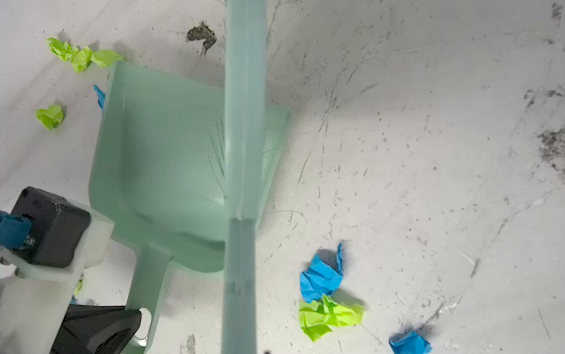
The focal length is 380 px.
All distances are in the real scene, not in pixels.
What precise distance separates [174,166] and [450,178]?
19.8 cm

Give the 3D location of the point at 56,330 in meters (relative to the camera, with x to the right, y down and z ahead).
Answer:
(-0.122, 0.077, 0.190)

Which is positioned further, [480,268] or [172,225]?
[172,225]

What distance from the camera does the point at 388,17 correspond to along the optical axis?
0.849ft

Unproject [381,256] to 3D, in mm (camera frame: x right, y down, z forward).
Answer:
(62, 48, 255)

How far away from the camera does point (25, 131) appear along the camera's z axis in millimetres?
413

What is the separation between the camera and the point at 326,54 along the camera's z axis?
10.79 inches

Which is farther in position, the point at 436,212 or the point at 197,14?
the point at 197,14

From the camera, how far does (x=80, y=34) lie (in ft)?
1.248

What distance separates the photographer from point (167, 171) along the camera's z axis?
0.990ft

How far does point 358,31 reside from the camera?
26.6 cm

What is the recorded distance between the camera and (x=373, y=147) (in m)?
0.260

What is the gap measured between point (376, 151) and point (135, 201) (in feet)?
0.636

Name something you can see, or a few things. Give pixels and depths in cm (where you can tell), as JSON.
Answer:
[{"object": "brush", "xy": [244, 119]}, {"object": "paper scraps", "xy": [322, 300], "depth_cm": 25.9}]

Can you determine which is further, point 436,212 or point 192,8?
point 192,8

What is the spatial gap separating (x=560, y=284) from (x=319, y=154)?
5.78 inches

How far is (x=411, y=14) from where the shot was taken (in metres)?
0.254

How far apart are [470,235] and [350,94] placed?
0.359 feet
